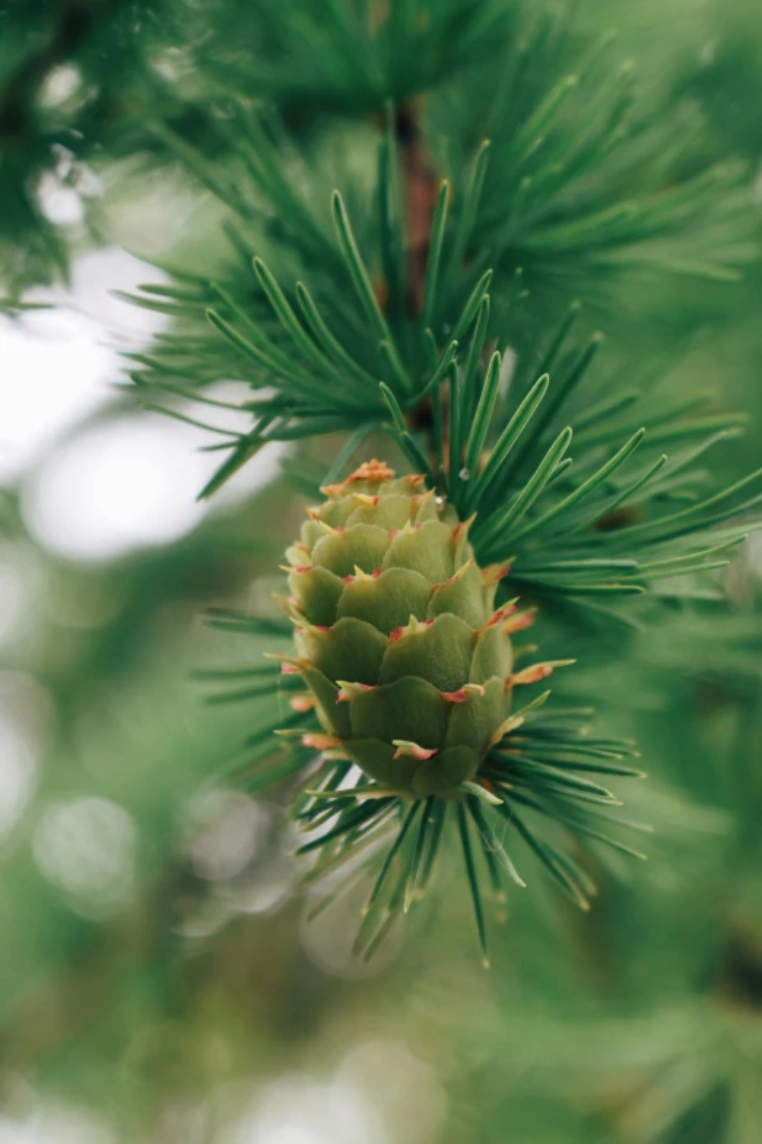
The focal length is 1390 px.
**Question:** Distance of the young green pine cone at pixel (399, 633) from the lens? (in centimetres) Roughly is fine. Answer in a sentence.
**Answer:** Looking through the camera, the young green pine cone at pixel (399, 633) is about 12 cm away.

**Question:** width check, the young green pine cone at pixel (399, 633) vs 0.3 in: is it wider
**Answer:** Yes.

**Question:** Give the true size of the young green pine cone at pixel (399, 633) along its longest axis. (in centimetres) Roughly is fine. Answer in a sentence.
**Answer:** Tip to tip, the young green pine cone at pixel (399, 633) measures about 3 cm.

